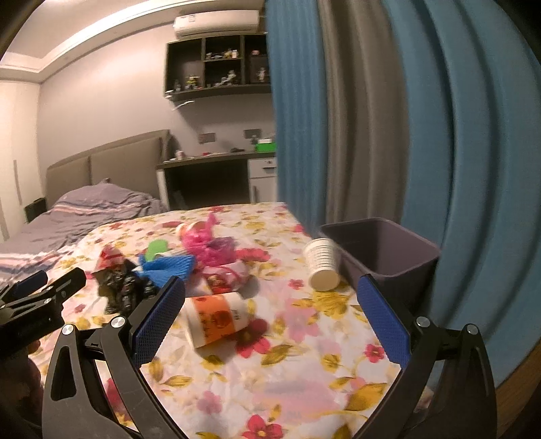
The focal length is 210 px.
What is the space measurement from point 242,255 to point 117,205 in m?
1.497

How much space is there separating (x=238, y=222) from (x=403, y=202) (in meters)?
0.486

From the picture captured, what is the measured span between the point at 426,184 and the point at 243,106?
1.927m

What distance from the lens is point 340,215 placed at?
26.02 inches

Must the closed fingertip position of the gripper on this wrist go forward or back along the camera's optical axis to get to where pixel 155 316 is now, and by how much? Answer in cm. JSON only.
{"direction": "back", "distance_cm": 5.7}

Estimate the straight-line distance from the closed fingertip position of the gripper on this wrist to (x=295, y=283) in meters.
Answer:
0.248

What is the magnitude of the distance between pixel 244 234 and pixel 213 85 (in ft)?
5.455

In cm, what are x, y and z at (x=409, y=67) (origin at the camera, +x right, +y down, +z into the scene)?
(31.9, -34.8, 29.4)

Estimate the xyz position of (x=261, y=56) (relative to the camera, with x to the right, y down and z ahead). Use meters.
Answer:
(-0.067, -1.518, 1.487)

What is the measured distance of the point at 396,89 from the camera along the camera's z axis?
0.377 meters

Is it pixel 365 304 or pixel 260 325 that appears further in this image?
pixel 260 325

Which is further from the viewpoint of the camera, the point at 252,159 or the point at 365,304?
the point at 252,159

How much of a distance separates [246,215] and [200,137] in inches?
61.26

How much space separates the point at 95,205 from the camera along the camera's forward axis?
51.14 inches

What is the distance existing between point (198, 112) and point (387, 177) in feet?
6.250

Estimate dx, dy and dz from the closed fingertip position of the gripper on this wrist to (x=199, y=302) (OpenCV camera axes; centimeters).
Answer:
(-8.7, 6.4, 10.4)

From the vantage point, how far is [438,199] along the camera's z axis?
339 millimetres

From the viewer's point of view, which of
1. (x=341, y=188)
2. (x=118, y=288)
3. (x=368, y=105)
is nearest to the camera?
(x=118, y=288)

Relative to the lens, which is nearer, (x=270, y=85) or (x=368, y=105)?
(x=368, y=105)

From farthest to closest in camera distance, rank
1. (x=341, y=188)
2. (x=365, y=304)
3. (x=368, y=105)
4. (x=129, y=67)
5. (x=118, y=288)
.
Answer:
(x=129, y=67)
(x=341, y=188)
(x=368, y=105)
(x=118, y=288)
(x=365, y=304)

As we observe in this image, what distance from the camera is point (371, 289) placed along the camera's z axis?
0.290ft

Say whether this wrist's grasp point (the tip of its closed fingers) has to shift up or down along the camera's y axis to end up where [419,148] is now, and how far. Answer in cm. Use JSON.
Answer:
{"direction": "up", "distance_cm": 19.9}

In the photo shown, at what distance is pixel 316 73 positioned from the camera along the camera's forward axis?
23.37 inches

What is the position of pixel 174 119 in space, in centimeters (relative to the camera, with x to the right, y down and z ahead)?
(-93.6, -100.8, 175.6)

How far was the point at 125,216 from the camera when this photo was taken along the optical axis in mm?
1165

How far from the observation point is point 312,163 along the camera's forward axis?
0.818m

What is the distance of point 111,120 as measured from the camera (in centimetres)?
156.2
